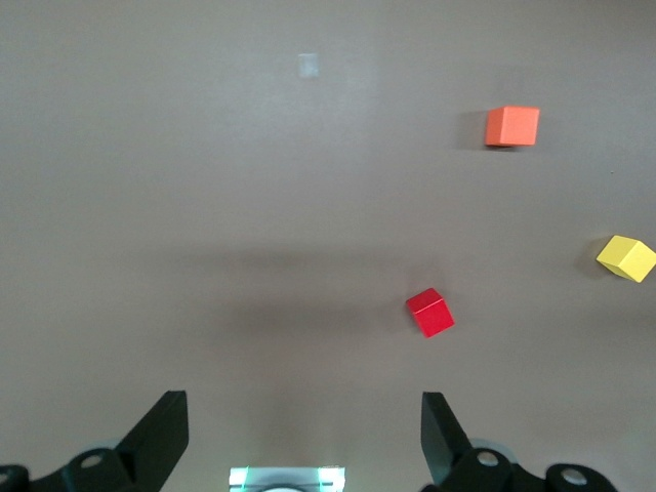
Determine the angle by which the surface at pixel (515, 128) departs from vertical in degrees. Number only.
88
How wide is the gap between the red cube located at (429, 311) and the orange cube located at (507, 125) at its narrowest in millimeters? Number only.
223
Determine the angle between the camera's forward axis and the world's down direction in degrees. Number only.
14
